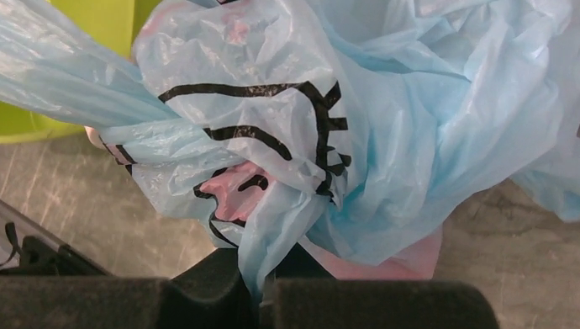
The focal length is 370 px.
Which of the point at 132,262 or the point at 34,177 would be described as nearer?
the point at 132,262

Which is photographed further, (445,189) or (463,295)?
(445,189)

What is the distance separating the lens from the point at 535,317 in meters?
0.23

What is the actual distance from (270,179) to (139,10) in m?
0.28

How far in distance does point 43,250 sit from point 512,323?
22.32 inches

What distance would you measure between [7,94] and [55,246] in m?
0.49

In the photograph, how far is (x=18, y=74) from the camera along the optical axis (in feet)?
0.34

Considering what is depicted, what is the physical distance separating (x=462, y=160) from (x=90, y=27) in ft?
1.72

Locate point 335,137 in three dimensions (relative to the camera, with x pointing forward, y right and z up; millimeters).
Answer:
(97, 12, 7)

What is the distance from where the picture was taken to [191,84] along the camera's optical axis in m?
0.10

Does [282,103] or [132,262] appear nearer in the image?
[282,103]

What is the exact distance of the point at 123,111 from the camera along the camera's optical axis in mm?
110

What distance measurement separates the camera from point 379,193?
0.11 m

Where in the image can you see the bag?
[390, 96]

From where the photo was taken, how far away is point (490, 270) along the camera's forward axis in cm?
24.0

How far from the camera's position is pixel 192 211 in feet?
0.37

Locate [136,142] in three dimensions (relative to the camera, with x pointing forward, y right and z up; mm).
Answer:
(112, -47, 7)

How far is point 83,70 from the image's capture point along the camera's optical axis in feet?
0.34
